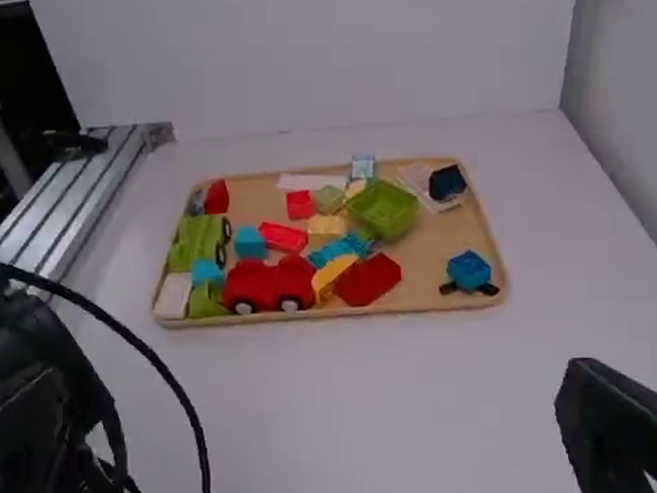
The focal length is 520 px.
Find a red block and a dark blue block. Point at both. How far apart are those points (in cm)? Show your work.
Red block: at (368, 280), depth ≈ 53.5 cm
Dark blue block: at (447, 182), depth ≈ 60.8 cm
Difference across the image ≈ 14.3 cm
Depth difference = 60.8 − 53.5 = 7.3 cm
Straight-line distance = √(difference across the image² + depth difference²) = √(14.3² + 7.3²) = 16.1 cm
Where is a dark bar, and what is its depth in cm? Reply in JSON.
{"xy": [486, 289], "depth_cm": 52.2}
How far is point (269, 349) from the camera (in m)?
0.508
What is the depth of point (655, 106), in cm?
57.7
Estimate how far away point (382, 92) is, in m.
0.808
